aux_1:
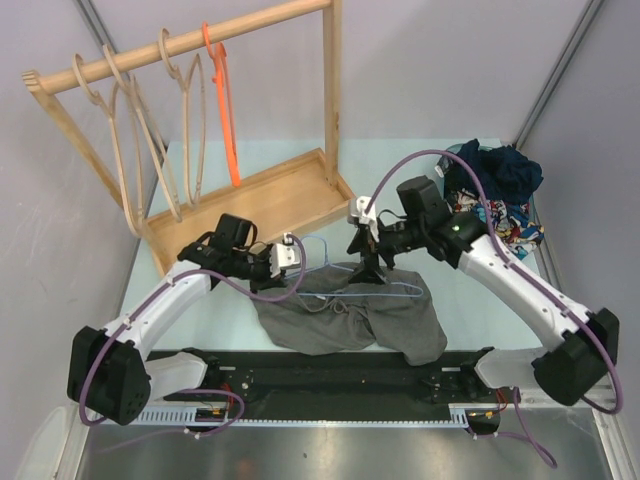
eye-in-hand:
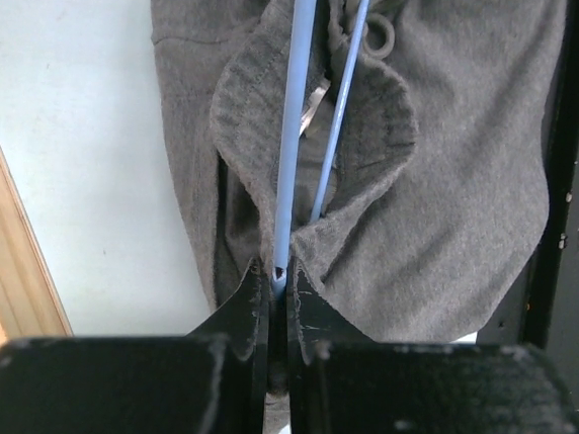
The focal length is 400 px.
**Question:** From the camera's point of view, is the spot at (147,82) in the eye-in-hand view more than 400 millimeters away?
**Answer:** Nope

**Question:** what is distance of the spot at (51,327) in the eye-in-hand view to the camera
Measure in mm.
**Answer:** 244 millimeters

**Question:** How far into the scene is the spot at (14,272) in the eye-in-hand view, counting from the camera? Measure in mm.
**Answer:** 232 millimeters

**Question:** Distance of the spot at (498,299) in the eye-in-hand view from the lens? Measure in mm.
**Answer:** 214 millimeters

